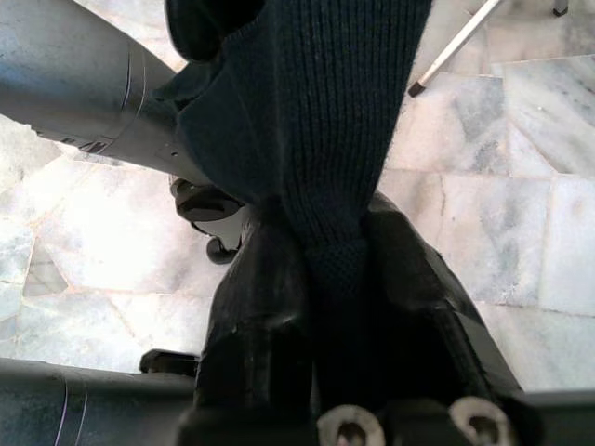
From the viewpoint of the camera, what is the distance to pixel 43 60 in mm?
212

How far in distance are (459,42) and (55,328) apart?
1024 millimetres

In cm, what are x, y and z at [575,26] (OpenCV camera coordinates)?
(67.0, -46.0, 90.8)

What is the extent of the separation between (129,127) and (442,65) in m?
0.766

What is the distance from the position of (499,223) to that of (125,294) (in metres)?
0.786

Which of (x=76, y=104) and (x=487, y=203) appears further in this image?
(x=487, y=203)

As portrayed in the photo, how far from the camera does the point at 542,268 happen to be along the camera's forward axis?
0.748 metres

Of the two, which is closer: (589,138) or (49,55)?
(49,55)

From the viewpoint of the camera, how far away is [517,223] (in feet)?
2.546

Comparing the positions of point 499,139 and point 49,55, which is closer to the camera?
point 49,55

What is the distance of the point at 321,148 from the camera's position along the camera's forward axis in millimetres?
63

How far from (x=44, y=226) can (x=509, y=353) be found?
0.997m

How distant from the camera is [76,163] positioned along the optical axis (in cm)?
86.5

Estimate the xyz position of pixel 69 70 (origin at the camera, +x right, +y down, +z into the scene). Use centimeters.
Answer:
(-13.6, -8.8, 22.4)

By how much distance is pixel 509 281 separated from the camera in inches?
29.25

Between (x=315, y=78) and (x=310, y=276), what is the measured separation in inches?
1.27

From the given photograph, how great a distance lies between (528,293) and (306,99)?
2.725 ft

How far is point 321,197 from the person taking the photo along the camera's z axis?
2.58 inches

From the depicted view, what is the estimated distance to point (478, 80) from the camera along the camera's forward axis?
877 millimetres

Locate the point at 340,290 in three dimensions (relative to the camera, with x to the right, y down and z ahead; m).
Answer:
(0.007, 0.012, 0.064)

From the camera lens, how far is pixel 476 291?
2.426 ft
